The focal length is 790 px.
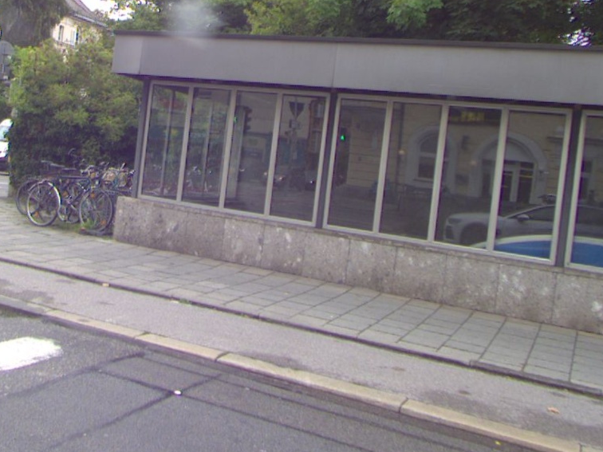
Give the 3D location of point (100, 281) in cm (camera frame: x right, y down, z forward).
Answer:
(-226, 61, 874)

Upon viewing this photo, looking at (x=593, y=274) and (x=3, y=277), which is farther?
(x=593, y=274)

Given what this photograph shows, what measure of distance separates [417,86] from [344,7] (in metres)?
3.75

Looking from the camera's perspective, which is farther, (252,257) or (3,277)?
(252,257)

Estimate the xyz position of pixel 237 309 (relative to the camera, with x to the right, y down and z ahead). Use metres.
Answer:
(-0.68, 0.83, 8.23)

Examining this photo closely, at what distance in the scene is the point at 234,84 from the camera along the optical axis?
11.3m

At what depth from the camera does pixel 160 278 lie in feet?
30.5

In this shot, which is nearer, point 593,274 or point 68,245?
point 593,274

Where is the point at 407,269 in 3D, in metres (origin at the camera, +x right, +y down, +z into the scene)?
(1.25, 0.50, 10.37)

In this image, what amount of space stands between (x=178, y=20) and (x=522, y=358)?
1922cm

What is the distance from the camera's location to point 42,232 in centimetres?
1174

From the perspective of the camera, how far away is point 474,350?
26.1 ft

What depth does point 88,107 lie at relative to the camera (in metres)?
16.5

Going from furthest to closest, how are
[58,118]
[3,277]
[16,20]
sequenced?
[16,20] > [58,118] > [3,277]

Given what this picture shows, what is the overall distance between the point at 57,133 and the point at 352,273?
29.9ft

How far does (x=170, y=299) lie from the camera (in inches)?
330

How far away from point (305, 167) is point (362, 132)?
3.91ft

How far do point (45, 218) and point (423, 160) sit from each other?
655cm

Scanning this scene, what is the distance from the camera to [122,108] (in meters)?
16.3

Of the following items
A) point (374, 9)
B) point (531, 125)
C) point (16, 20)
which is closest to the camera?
point (374, 9)

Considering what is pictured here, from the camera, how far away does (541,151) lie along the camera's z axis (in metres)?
13.7

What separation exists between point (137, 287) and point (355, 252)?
316 centimetres

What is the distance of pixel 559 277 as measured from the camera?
9.78m
